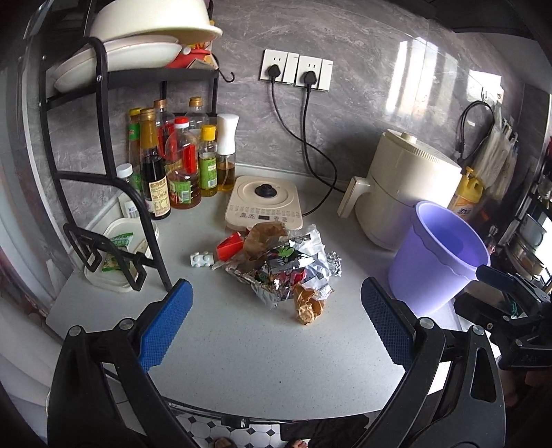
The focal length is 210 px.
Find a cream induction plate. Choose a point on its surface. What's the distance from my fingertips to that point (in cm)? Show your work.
Where the fingertips would meet: at (275, 276), depth ≈ 13.1 cm
Cream induction plate: at (264, 203), depth ≈ 49.7 cm
Forward = object depth - fingertip depth = 49.7 - 13.1 = 36.6 cm
Right of the fingertips ≈ -2.6 cm
Down from the fingertips ≈ -7.5 cm
Straight-line distance = √(forward² + right² + down²) = √(36.6² + (-2.6)² + (-7.5)²) = 37.5 cm
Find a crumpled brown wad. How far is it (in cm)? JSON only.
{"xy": [309, 305], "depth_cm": 29.2}
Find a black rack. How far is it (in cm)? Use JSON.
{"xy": [104, 145], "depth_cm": 15.6}
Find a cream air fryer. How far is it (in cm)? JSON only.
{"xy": [407, 193], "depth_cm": 36.9}
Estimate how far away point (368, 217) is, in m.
0.474
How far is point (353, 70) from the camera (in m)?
0.414
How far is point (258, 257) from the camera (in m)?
0.339
